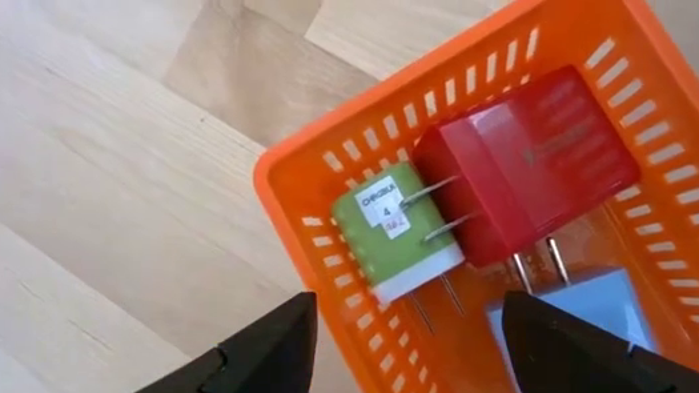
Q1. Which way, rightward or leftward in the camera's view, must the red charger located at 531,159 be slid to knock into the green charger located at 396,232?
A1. leftward

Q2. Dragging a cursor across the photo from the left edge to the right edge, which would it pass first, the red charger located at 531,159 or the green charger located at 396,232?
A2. the green charger

